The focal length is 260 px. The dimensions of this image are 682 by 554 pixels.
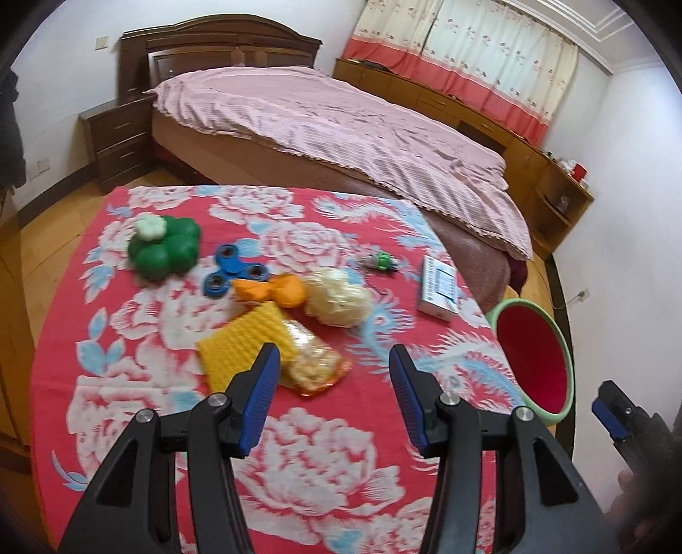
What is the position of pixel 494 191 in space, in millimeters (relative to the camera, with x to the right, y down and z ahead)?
(545, -315, 759)

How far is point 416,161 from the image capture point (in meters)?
0.776

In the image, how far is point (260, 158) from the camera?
0.832 meters

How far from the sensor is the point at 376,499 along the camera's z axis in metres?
0.157

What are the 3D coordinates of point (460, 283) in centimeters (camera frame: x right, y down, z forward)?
(18.4, 0.2, 36.3)

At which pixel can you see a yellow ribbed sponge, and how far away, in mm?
(243, 350), 190 mm

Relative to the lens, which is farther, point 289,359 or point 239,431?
point 289,359

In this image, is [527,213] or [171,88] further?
[527,213]

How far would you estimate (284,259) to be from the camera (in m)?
0.303

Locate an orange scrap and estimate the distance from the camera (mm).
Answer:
(273, 290), 226 mm

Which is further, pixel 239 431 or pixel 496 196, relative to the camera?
pixel 496 196

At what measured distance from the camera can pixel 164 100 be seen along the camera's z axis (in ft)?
3.035

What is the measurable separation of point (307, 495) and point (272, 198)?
14.85 inches

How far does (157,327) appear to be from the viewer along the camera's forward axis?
0.669 feet

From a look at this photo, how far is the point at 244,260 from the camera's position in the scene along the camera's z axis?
0.936 feet

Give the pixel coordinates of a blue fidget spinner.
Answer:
(235, 273)

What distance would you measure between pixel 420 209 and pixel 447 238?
11.3 cm

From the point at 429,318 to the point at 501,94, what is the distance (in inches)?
129.96

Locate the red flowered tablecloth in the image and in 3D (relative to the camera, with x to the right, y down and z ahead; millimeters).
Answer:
[341, 460], at (3, 144, 176)

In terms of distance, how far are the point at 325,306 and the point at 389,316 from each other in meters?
0.090

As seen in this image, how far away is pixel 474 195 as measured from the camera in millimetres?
695
